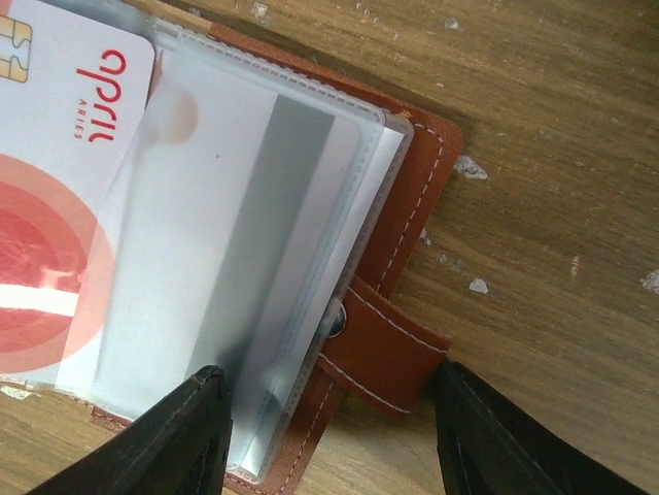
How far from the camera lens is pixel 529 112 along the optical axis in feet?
0.277

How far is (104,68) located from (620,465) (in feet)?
0.479

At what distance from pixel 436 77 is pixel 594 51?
0.032 m

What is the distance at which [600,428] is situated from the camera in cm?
9.4

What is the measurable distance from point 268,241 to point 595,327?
76mm

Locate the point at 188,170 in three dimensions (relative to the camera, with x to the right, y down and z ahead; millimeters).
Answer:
(-30, -17, 86)

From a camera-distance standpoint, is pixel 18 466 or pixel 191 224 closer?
pixel 191 224

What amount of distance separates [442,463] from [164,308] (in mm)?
73

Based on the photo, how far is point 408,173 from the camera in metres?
0.081

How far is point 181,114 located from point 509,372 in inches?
3.67

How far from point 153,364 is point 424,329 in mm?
64

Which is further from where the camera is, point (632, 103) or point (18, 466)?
point (18, 466)

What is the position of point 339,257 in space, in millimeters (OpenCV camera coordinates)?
(2, 2, 83)

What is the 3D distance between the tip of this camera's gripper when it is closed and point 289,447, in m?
0.019

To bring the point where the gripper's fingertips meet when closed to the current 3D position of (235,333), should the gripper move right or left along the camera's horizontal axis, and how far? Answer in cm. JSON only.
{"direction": "left", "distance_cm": 2.2}

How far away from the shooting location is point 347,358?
0.285 ft

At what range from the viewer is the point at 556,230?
0.088m

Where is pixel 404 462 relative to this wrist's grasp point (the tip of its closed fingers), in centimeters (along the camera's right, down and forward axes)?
(1.8, 2.1, 0.5)

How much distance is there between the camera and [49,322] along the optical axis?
9.6 cm

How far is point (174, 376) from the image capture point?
0.096 m

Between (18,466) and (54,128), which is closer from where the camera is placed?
(54,128)

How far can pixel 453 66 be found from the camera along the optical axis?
0.085 metres

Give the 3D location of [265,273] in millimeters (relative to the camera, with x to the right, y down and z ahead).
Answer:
(-14, 5, 87)

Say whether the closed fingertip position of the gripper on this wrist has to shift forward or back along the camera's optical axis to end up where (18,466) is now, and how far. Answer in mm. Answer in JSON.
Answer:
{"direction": "forward", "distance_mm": 20}

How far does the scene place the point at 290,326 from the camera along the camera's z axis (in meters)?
0.088
